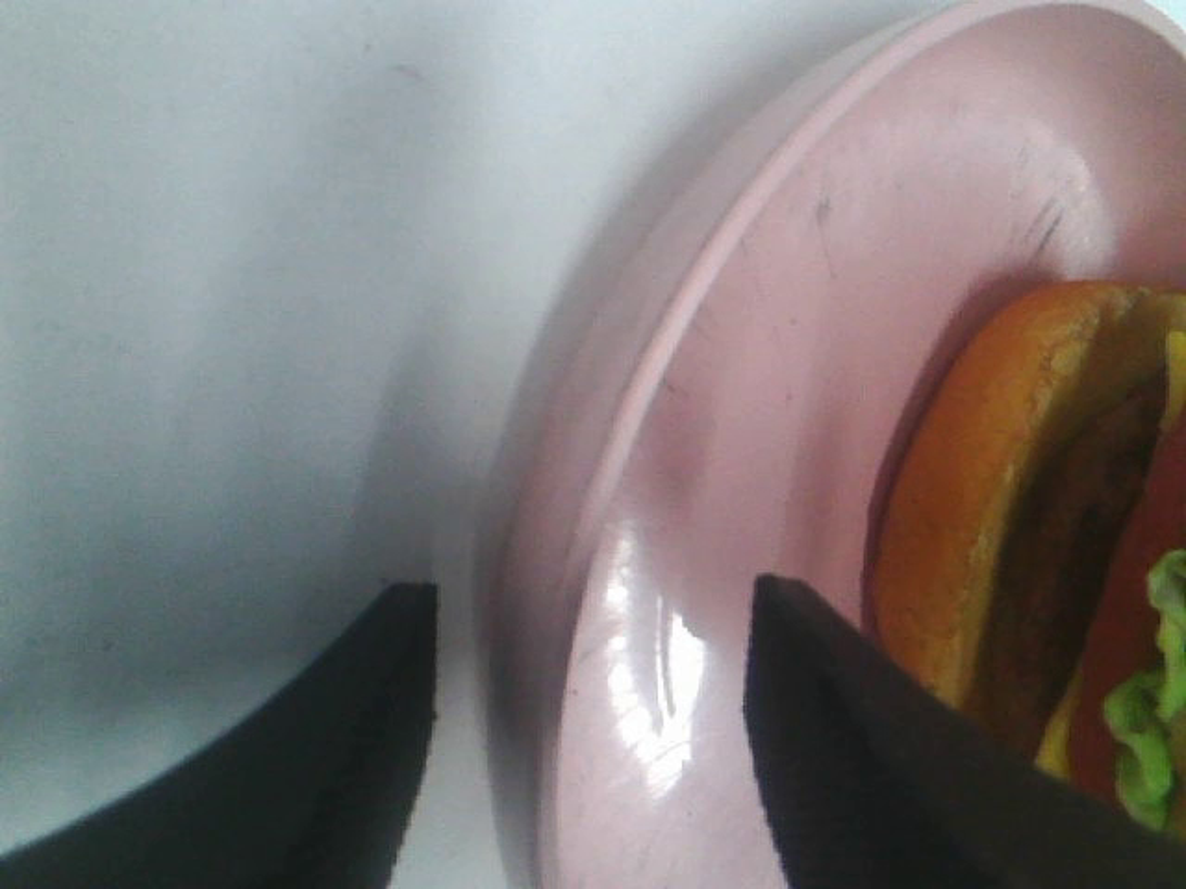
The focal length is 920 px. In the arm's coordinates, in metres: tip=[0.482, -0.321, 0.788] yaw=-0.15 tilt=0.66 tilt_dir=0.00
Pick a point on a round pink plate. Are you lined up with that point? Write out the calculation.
Round pink plate: pixel (742, 371)
Where the gripper would land if lowered straight down: (531, 606)
Offset right in the picture: about 0.045 m
Offset up in the picture: about 0.027 m
Picture right, in the arm's axes = (cos(yaw), sin(yaw)) = (cos(-0.15), sin(-0.15)) = (0.989, -0.149)
Picture up, in the arm's axes = (-sin(yaw), cos(yaw)) = (0.149, 0.989)
Move = offset right * picture right + offset up * picture up = 0.045 * (0.989, -0.149) + 0.027 * (0.149, 0.989) = (0.049, 0.020) m
Target = tip + move = (0.482, -0.321) + (0.049, 0.020) = (0.531, -0.301) m
Distance to move = sqrt(0.049^2 + 0.020^2) = 0.053 m
Lined up (within 0.02 m)? 0.053 >= 0.02, so no
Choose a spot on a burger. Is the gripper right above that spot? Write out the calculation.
Burger: pixel (1038, 519)
Where the gripper would land if lowered straight down: (531, 606)
Offset right in the picture: about 0.084 m
Offset up in the picture: about 0.003 m
Picture right, in the arm's axes = (cos(yaw), sin(yaw)) = (cos(-0.15), sin(-0.15)) = (0.989, -0.149)
Picture up, in the arm's axes = (-sin(yaw), cos(yaw)) = (0.149, 0.989)
Move = offset right * picture right + offset up * picture up = 0.084 * (0.989, -0.149) + 0.003 * (0.149, 0.989) = (0.084, -0.010) m
Target = tip + move = (0.482, -0.321) + (0.084, -0.010) = (0.566, -0.331) m
Distance to move = sqrt(0.084^2 + (-0.010)^2) = 0.085 m
Lined up (within 0.02 m)? 0.085 >= 0.02, so no
